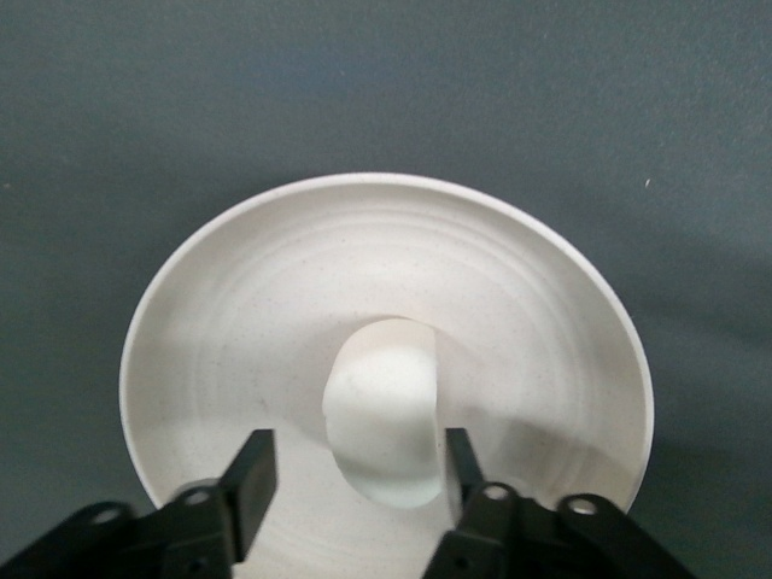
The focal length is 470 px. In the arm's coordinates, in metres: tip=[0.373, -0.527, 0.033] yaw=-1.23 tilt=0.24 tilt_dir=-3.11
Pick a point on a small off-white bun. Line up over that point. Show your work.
Small off-white bun: pixel (384, 411)
Where the gripper would land: (360, 471)
Gap right in the image ≈ 0.010 m
Gap up in the image ≈ 0.024 m
Image right, in the arm's axes = (cos(yaw), sin(yaw)) = (cos(-1.23), sin(-1.23)) = (0.334, -0.942)
Image up, in the arm's axes = (-sin(yaw), cos(yaw)) = (0.942, 0.334)
Move = gap right × image right + gap up × image up = 0.010 × (0.334, -0.942) + 0.024 × (0.942, 0.334) = (0.026, -0.001) m
Goal = tip + move = (0.373, -0.527) + (0.026, -0.001) = (0.399, -0.528) m
Distance to move = √(0.026² + (-0.001)²) = 0.026 m
Lined up already (within 0.02 m)? 0.026 ≥ 0.02, so no
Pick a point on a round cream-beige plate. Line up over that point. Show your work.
Round cream-beige plate: pixel (218, 314)
Where the gripper would land: (360, 471)
Gap right in the image ≈ -0.056 m
Gap up in the image ≈ 0.048 m
Image right, in the arm's axes = (cos(yaw), sin(yaw)) = (cos(-1.23), sin(-1.23)) = (0.334, -0.942)
Image up, in the arm's axes = (-sin(yaw), cos(yaw)) = (0.942, 0.334)
Move = gap right × image right + gap up × image up = -0.056 × (0.334, -0.942) + 0.048 × (0.942, 0.334) = (0.027, 0.069) m
Goal = tip + move = (0.373, -0.527) + (0.027, 0.069) = (0.400, -0.458) m
Distance to move = √(0.027² + 0.069²) = 0.074 m
Lined up already (within 0.02 m)? 0.074 ≥ 0.02, so no
